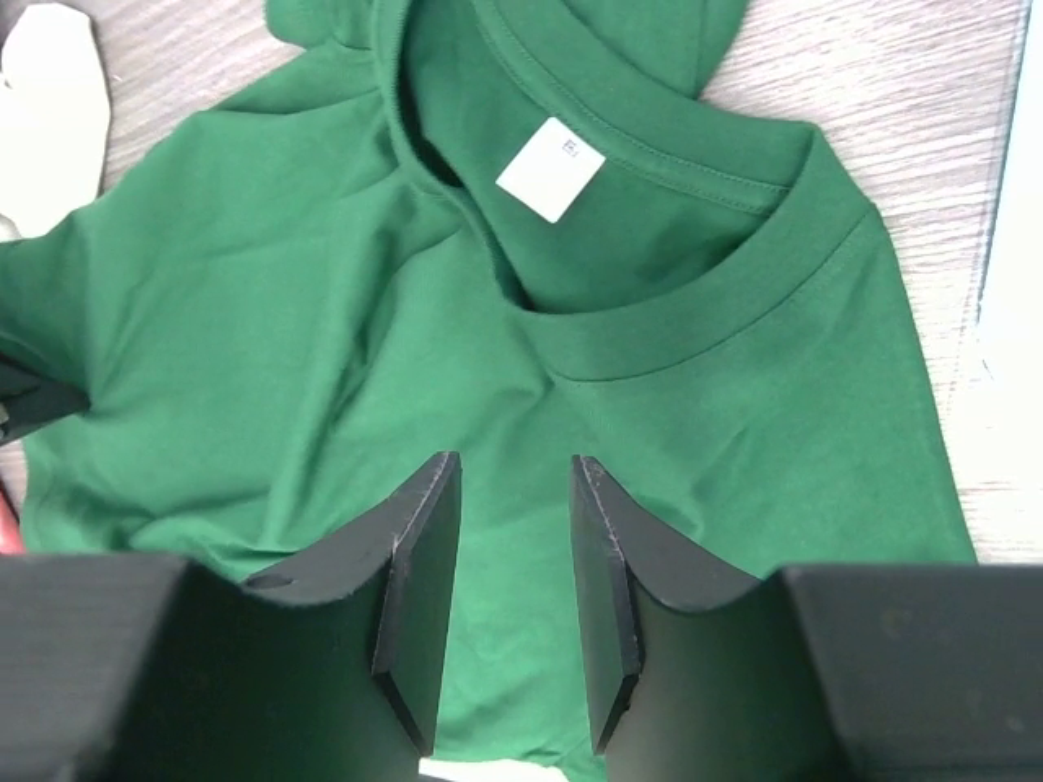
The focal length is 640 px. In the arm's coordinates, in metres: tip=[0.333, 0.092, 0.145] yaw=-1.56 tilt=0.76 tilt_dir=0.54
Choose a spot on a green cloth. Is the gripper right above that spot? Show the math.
Green cloth: pixel (310, 302)
Spot straight below the gripper: (622, 391)
Offset right in the picture: about -0.183 m
Offset up in the picture: about 0.019 m
Picture right, in the arm's axes = (cos(yaw), sin(yaw)) = (cos(-1.56), sin(-1.56)) = (0.011, -1.000)
Picture up, in the arm's axes = (-sin(yaw), cos(yaw)) = (1.000, 0.011)
Move = offset right * picture right + offset up * picture up = -0.183 * (0.011, -1.000) + 0.019 * (1.000, 0.011) = (0.017, 0.183) m
New position = tip + move = (0.333, 0.092) + (0.017, 0.183) = (0.350, 0.275) m
Distance to move = sqrt(0.017^2 + 0.183^2) = 0.184 m
Lined up (within 0.02 m)? 0.184 >= 0.02, so no
